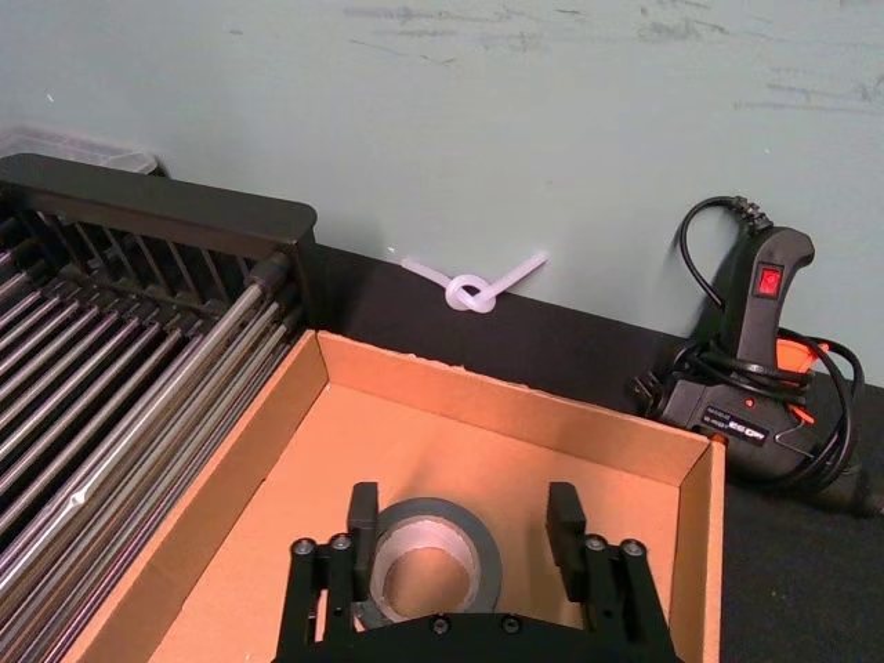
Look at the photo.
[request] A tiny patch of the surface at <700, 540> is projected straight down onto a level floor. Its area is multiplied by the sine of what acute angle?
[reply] Roughly 6°.
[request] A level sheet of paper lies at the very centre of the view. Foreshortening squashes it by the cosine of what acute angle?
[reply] Roughly 44°.
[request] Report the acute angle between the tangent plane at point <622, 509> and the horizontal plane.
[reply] Roughly 0°.
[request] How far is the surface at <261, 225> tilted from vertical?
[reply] Roughly 87°.
